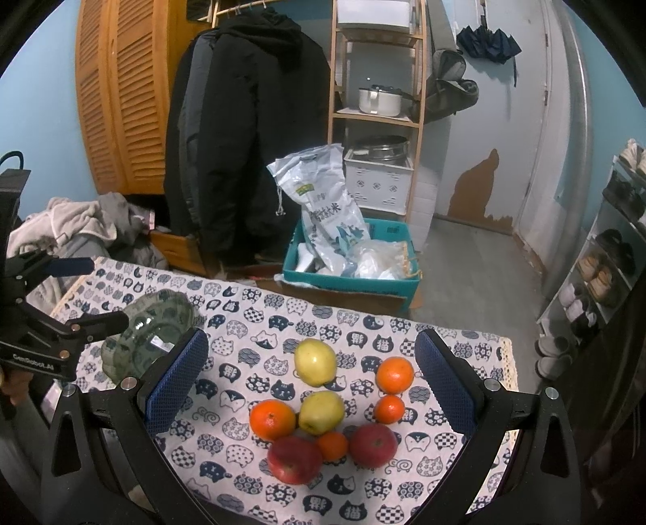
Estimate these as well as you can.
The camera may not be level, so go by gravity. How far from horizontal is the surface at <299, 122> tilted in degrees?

Roughly 71°.

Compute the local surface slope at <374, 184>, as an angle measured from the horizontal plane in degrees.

Roughly 90°.

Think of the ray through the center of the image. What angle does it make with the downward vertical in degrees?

Roughly 50°.

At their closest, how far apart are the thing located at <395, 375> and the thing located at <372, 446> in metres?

Roughly 0.067m.

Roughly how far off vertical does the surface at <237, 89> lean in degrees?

Roughly 18°.

